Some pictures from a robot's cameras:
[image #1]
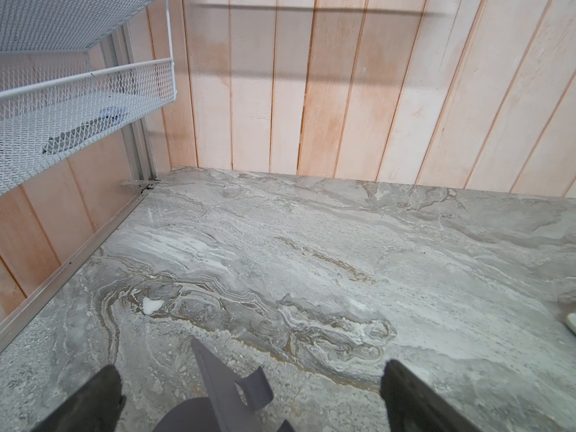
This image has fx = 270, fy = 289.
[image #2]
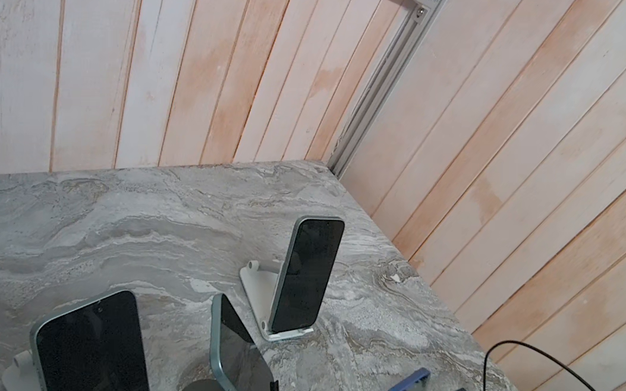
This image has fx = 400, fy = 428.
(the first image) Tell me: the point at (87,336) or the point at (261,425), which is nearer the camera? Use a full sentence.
From the camera's viewpoint, the closer of the point at (87,336) and the point at (261,425) is the point at (261,425).
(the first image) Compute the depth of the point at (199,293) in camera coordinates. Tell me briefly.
The depth of the point at (199,293) is 25.8 cm.
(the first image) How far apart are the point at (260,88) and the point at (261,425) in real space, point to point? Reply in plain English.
Straight-line distance, the point at (260,88) to the point at (261,425): 41.4 cm.
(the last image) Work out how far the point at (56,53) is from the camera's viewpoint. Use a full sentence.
The picture puts the point at (56,53) at a depth of 46.6 cm.
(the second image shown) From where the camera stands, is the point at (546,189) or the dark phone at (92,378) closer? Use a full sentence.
The point at (546,189) and the dark phone at (92,378) differ in depth, and the closer of them is the dark phone at (92,378).
